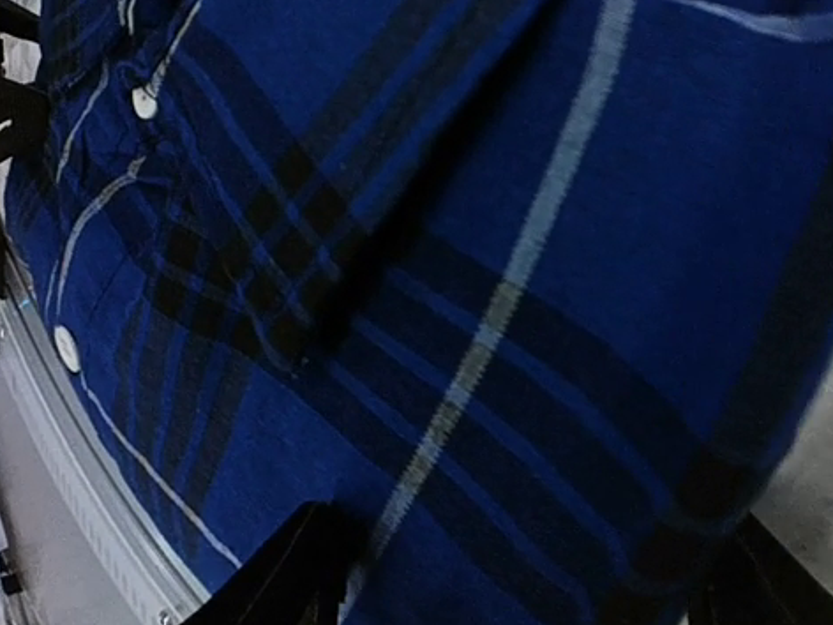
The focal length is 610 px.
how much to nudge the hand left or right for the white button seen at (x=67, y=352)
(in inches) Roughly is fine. 4 in left.
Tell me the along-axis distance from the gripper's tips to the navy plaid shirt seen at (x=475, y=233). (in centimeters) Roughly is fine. 1 cm.
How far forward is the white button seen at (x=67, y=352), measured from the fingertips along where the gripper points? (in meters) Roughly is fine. 0.04 m.
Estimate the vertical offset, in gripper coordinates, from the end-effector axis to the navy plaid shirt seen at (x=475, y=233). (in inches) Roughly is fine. 2 in up.
